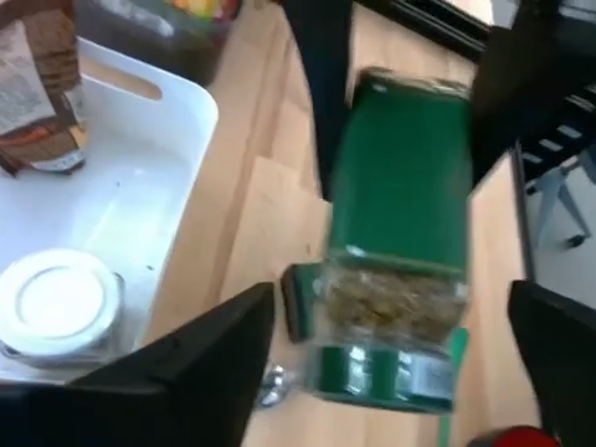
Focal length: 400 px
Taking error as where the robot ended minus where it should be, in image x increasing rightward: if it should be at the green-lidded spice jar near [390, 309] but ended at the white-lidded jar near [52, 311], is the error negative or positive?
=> negative
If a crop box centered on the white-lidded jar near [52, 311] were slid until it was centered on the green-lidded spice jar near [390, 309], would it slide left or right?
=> right
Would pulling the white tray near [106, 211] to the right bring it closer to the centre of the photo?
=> yes
